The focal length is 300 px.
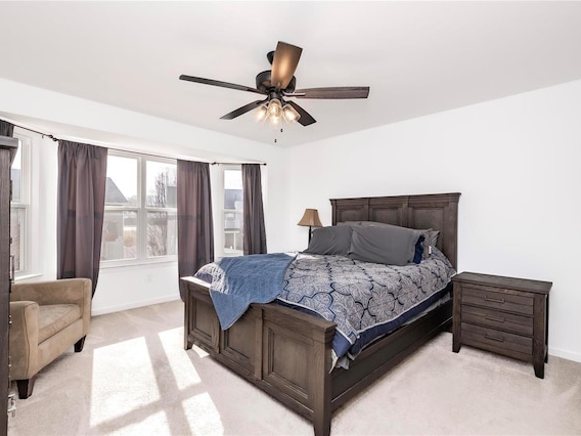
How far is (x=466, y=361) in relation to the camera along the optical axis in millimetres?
2668

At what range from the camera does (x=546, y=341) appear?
2.79 m

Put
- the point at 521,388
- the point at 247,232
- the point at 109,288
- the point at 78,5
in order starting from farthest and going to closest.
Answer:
the point at 247,232
the point at 109,288
the point at 521,388
the point at 78,5

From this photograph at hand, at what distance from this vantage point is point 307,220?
182 inches

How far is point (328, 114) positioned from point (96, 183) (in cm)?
299

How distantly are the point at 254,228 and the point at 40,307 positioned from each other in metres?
2.83

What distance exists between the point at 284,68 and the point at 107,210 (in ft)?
11.1

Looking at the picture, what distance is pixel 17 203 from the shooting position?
3297 mm

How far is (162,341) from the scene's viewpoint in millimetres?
3059

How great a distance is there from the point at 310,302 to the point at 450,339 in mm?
2053

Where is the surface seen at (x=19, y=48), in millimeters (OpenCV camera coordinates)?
(-2012, -1260, 2253)

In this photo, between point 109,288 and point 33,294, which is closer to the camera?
point 33,294

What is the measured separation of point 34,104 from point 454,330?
451 centimetres

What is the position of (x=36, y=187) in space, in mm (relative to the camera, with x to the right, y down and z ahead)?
(-2884, -344, 3438)

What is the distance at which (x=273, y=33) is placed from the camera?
2.03 metres

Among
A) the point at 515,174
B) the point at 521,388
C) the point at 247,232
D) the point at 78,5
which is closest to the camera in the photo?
the point at 78,5

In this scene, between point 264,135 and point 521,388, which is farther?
point 264,135

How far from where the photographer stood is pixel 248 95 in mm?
3057

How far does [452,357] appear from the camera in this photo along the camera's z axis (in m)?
2.74

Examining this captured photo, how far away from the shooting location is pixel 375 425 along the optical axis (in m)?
1.85

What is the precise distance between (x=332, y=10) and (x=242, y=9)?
537 millimetres

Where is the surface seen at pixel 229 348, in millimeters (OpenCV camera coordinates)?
(-495, 1060, 2470)

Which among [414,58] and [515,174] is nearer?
[414,58]
